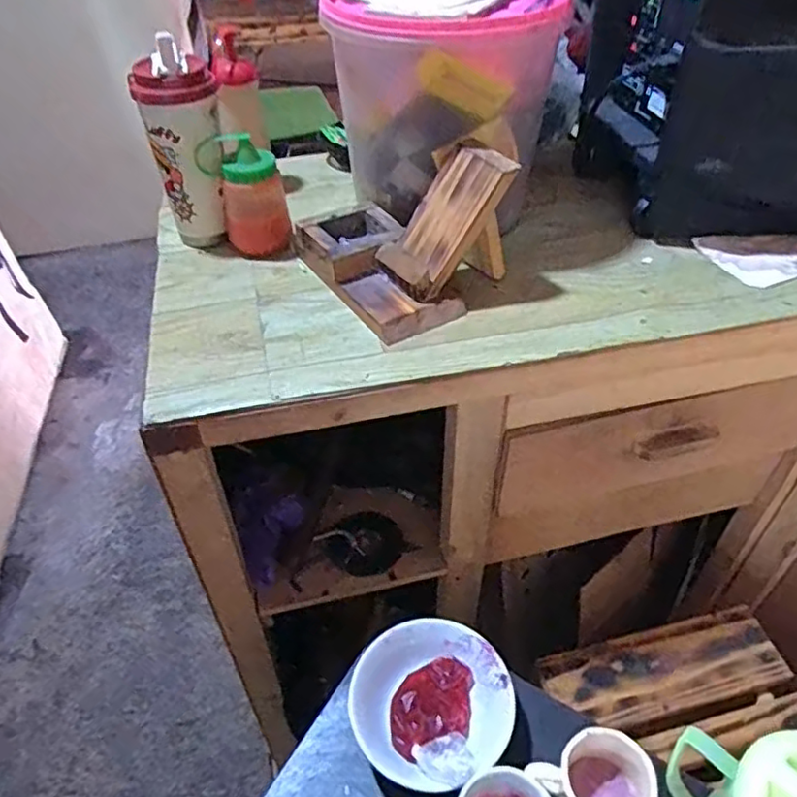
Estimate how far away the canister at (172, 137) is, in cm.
71.2
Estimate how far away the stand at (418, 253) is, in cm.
66.7
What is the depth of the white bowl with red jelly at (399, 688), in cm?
63.1
